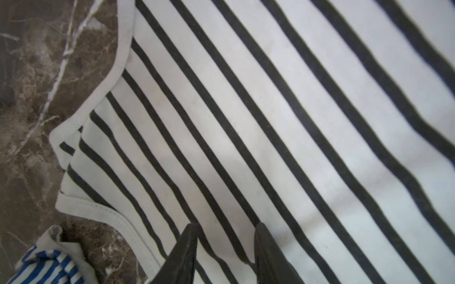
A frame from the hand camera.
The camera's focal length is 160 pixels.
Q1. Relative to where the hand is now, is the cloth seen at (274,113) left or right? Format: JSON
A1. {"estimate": "right"}

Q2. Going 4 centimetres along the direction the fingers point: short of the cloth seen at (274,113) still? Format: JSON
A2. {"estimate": false}

